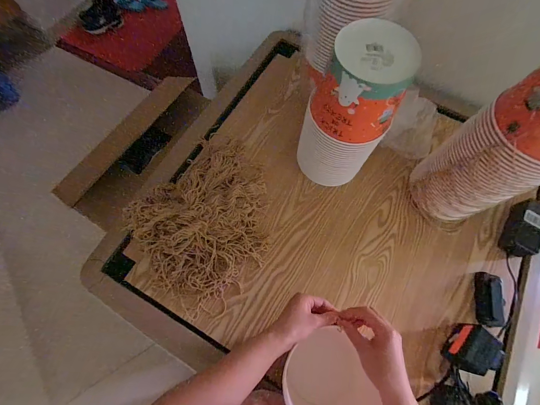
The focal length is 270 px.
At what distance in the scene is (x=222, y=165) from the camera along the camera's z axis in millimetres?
636

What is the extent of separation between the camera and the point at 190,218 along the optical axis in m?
0.55

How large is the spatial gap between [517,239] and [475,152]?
0.30m

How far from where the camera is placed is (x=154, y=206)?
22.49 inches

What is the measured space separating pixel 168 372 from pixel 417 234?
600 mm

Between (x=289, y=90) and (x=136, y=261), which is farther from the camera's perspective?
(x=289, y=90)

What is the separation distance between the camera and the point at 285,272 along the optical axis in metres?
0.59

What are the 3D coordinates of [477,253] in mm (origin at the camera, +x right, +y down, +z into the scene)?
(480, 118, 615)

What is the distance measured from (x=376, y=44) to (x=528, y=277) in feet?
2.03

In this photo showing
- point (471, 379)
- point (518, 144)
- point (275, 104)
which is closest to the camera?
point (518, 144)

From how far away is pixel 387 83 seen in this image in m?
0.39

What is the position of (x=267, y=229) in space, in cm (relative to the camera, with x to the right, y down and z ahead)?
(-0.5, 6.3, 61.4)

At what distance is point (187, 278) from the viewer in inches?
21.93

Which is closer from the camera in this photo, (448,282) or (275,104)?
(448,282)

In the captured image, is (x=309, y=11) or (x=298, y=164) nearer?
(x=309, y=11)

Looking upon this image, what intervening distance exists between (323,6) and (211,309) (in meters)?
0.66

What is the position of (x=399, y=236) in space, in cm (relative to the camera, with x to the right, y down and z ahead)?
(30.5, 8.1, 62.7)

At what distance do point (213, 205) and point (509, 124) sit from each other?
531 mm

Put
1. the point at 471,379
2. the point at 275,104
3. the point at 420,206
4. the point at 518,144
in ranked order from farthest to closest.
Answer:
the point at 275,104
the point at 420,206
the point at 471,379
the point at 518,144

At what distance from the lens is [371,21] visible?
40.7 centimetres

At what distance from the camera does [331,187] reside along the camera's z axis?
0.66 metres

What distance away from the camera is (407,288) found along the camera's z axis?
587mm

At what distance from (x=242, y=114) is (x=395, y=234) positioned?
50.7cm
